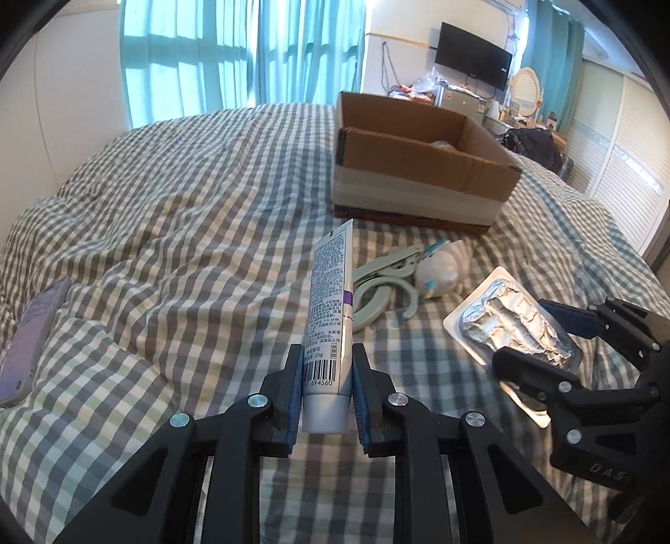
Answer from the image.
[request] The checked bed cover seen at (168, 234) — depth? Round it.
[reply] 24 cm
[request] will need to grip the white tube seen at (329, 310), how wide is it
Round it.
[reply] 2 cm
